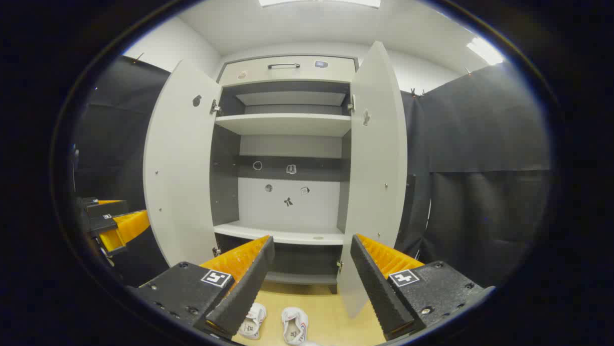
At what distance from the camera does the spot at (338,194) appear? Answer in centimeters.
about 62.9cm
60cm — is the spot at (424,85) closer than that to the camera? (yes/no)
no
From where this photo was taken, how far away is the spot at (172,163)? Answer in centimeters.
about 26.7cm
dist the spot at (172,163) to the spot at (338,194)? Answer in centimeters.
about 57.6cm
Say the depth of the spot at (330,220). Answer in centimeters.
about 63.3cm
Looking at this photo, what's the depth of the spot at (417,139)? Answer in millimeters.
about 833mm
